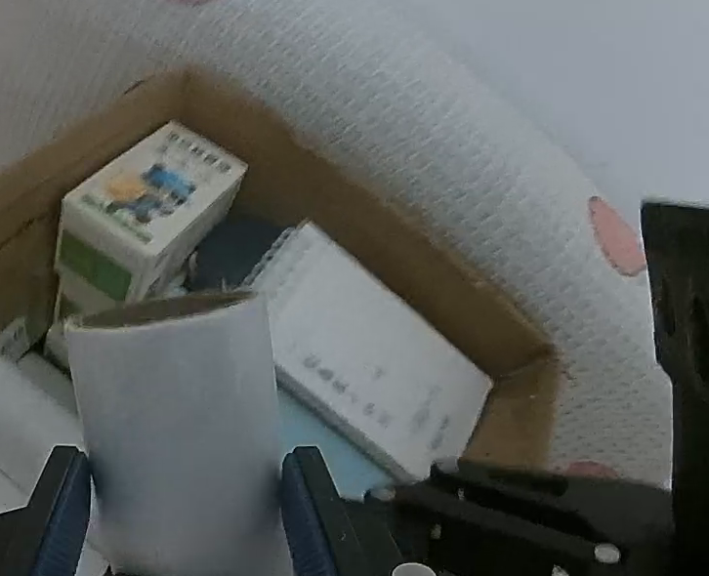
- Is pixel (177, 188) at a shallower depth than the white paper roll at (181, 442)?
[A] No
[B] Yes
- A
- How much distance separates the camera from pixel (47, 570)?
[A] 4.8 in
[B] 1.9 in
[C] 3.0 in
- C
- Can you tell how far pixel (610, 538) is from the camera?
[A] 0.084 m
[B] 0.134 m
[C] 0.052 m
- B
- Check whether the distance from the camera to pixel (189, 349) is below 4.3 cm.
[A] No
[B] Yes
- A
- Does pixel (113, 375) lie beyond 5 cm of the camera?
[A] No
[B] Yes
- B
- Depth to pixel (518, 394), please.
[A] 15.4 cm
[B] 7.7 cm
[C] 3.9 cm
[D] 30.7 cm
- D
